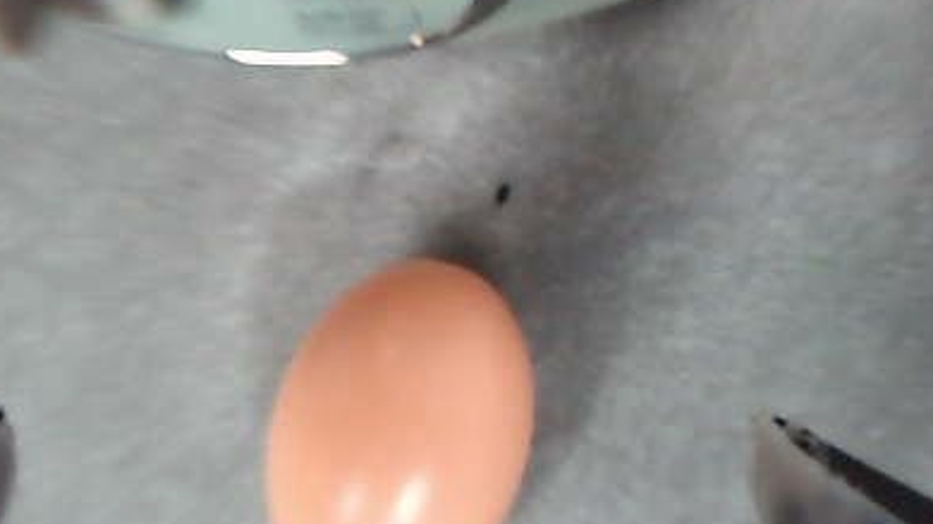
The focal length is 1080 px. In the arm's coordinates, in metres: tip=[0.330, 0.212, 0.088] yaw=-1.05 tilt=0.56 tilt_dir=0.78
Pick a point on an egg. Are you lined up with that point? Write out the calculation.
Egg: at (398, 431)
Spot straight below the gripper: (439, 435)
Error right in the picture ≈ -0.006 m
Error up in the picture ≈ 0.001 m
Picture right, in the arm's axes = (cos(yaw), sin(yaw)) = (cos(-1.05), sin(-1.05)) = (0.498, -0.867)
Picture up, in the arm's axes = (-sin(yaw), cos(yaw)) = (0.867, 0.498)
Move = error right · picture right + error up · picture up = -0.006 · (0.498, -0.867) + 0.001 · (0.867, 0.498) = (-0.002, 0.006) m
New position = tip + move = (0.330, 0.212) + (-0.002, 0.006) = (0.328, 0.218) m
Length of the move = √((-0.002)² + 0.006²) = 0.006 m
Lined up (within 0.02 m)? 0.006 < 0.02, so yes
